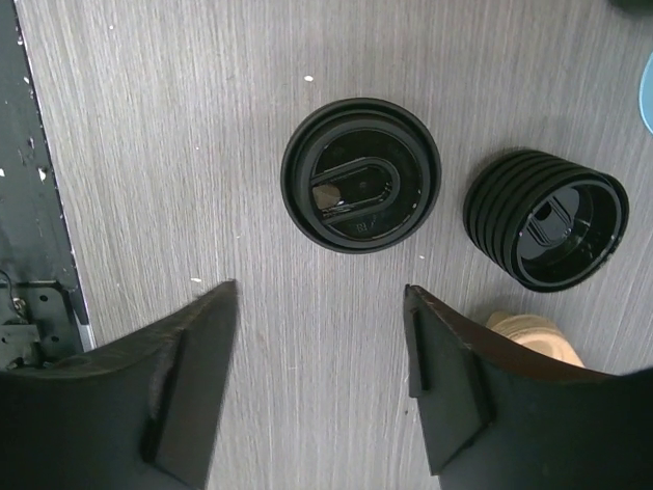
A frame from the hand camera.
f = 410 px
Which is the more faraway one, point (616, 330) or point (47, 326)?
point (616, 330)

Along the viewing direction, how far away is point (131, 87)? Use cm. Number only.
28.4

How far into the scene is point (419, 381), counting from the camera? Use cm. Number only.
12.2

